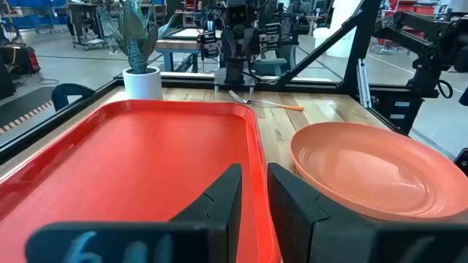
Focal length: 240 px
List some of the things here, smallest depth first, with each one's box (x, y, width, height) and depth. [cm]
1. orange plate: [291, 123, 177, 98]; 38.8 cm
2. red tray: [0, 101, 279, 162]; 39.1 cm
3. black chair: [51, 83, 44, 28]; 58.6 cm
4. potted plant: [100, 0, 75, 99]; 60.3 cm

